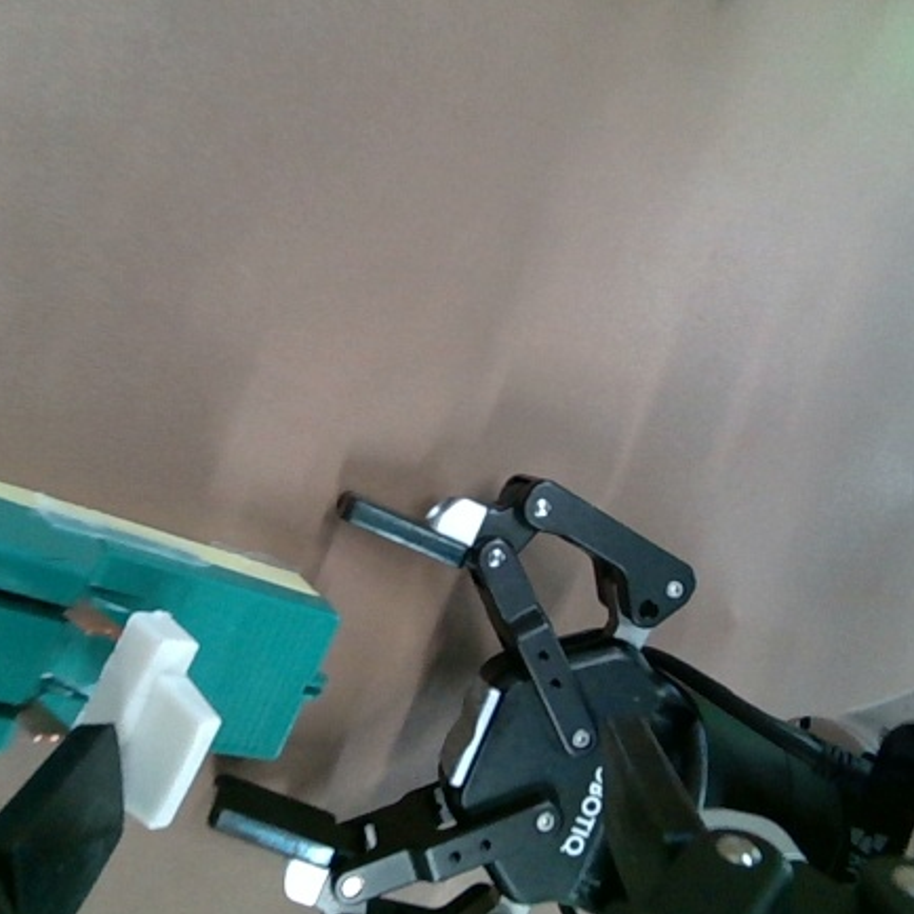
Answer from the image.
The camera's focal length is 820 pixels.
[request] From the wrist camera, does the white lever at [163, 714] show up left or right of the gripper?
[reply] left
